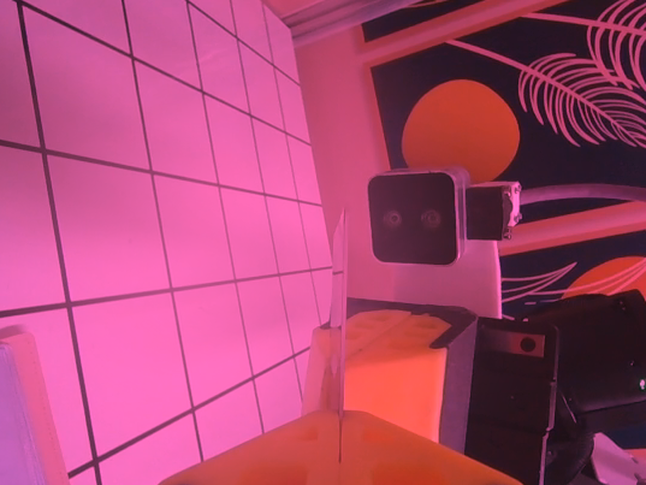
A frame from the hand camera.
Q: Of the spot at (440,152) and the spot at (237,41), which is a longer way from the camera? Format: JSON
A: {"answer": "spot at (440,152)"}
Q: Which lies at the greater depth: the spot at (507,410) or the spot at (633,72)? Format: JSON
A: {"answer": "spot at (633,72)"}
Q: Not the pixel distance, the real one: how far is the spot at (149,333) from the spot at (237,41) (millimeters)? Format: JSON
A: {"answer_mm": 402}
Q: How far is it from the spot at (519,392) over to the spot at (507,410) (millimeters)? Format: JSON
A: {"answer_mm": 9}
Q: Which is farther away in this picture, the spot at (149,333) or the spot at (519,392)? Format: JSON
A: {"answer": "spot at (149,333)"}
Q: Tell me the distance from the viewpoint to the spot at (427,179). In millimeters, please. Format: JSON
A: {"answer_mm": 201}
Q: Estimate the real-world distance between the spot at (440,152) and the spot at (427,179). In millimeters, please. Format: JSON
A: {"answer_mm": 591}
